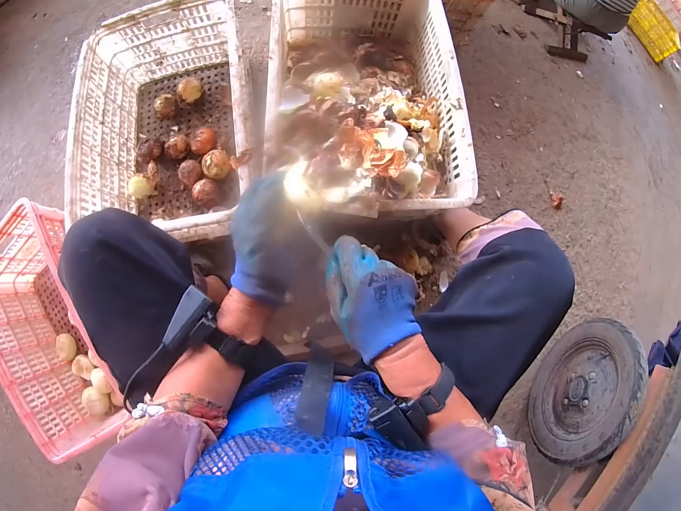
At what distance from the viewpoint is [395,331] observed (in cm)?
32.5

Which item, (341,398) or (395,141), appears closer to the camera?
(341,398)

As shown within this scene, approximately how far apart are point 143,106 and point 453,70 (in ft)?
2.47

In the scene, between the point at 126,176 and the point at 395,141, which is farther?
the point at 126,176

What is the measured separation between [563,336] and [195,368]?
2.916ft

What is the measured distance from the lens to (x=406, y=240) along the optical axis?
0.75m

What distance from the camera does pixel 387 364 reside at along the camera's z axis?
32.3 centimetres

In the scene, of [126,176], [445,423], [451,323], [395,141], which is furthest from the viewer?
[126,176]

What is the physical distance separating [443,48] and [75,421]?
1179 mm

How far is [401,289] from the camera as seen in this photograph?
0.33m

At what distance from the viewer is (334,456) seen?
186mm

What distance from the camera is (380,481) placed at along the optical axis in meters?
0.18

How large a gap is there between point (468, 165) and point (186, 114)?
667 mm

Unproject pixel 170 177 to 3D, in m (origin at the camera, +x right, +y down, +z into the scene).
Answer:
(-0.406, -0.192, 0.707)

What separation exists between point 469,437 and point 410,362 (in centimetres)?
11.3

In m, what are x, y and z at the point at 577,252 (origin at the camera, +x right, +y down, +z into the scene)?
(0.711, -0.011, 0.797)

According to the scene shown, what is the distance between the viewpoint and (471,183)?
505mm

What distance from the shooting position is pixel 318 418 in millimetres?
299

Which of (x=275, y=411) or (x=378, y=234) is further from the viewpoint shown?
(x=378, y=234)

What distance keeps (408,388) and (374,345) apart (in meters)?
0.06

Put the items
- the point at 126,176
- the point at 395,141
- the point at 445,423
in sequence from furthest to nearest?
the point at 126,176
the point at 395,141
the point at 445,423

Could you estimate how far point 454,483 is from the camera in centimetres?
20.5

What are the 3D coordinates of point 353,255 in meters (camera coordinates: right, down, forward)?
(0.013, 0.000, 0.332)
